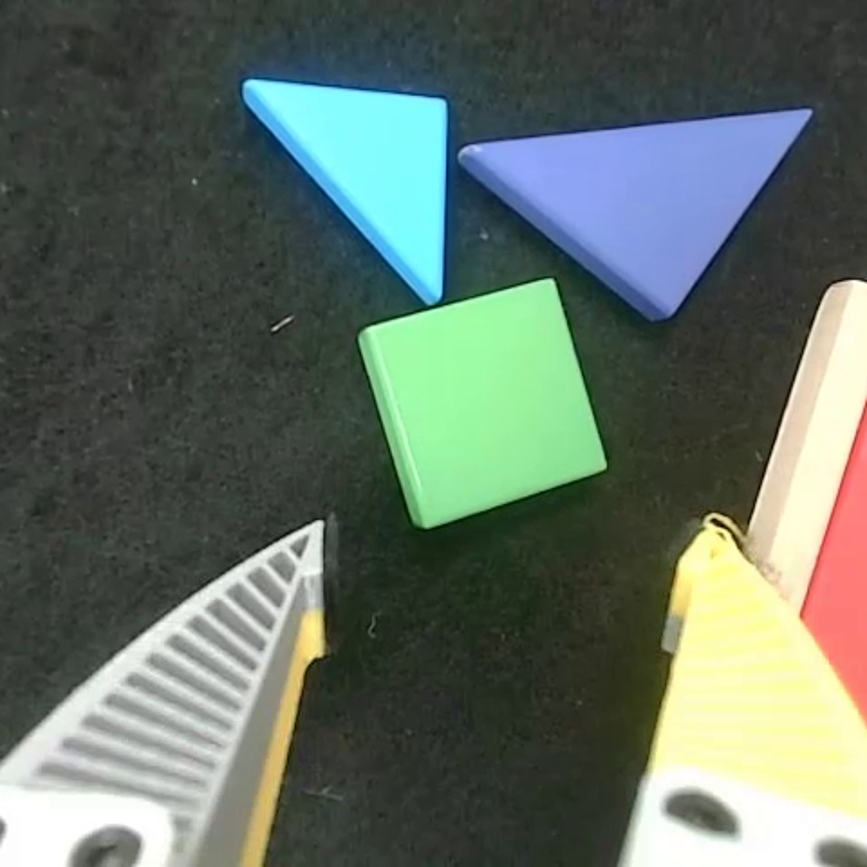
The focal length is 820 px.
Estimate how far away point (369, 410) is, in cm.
14.4
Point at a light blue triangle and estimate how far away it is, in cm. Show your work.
Location: (369, 161)
Opposite edges: (332, 199), (444, 99)
Size in the image = √((444 − 332)² + (199 − 99)²) = 150 px
True size ≈ 2.5 cm
Depth = focal length × true size ÷ size in the image = 820 × 2.5 ÷ 150 = 13.7 cm
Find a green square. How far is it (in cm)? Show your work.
Location: (484, 403)
Opposite edges: (453, 301), (511, 501)
Size in the image = √((511 − 453)² + (501 − 301)²) = 208 px
True size ≈ 3.5 cm
Depth = focal length × true size ÷ size in the image = 820 × 3.5 ÷ 208 = 13.8 cm
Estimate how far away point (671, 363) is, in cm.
15.4
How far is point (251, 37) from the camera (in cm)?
14.1
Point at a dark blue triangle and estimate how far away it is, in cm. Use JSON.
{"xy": [640, 190], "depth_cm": 14.4}
